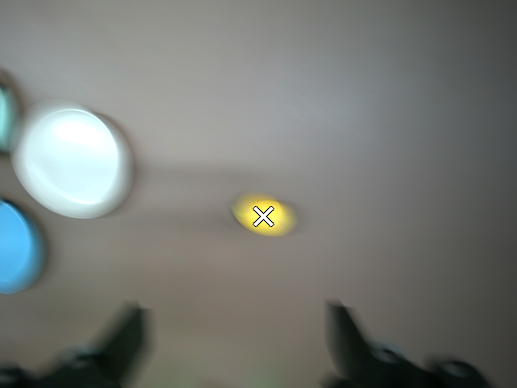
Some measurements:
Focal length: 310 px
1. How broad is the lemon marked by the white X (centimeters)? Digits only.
6.3
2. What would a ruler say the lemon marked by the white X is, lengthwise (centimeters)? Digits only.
9.0
